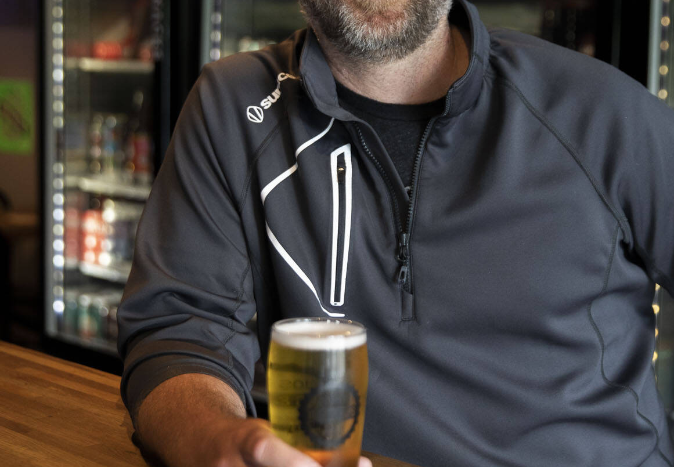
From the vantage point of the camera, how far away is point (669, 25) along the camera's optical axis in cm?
294

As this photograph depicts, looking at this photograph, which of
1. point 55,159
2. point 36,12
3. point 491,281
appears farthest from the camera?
point 36,12

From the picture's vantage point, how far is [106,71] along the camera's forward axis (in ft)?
16.7

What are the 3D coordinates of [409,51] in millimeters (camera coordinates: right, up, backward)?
(113, 283, -1697)

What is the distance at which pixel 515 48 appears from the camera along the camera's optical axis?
1.69 meters

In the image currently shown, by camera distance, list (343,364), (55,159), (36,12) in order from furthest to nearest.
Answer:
(36,12) > (55,159) > (343,364)

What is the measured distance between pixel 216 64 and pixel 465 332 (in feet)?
2.07

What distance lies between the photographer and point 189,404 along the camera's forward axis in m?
1.32

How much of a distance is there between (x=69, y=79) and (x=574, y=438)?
3807 mm

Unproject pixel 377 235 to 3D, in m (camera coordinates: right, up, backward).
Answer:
(0.06, 0.00, -1.60)

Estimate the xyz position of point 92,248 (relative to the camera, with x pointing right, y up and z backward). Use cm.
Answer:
(-109, -6, -503)

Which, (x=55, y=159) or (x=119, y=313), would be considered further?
(x=55, y=159)

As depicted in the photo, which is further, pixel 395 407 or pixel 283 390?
pixel 395 407

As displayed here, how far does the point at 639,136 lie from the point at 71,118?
149 inches

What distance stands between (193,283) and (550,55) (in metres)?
0.64

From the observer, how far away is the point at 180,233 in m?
1.62

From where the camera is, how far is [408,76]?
1730 mm

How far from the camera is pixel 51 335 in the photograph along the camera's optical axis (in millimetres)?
5015

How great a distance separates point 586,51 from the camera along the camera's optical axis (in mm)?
3207

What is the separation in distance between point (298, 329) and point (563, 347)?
2.03 ft

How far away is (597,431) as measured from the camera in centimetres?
158

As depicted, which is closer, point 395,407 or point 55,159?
point 395,407

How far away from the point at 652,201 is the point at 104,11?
3894 millimetres
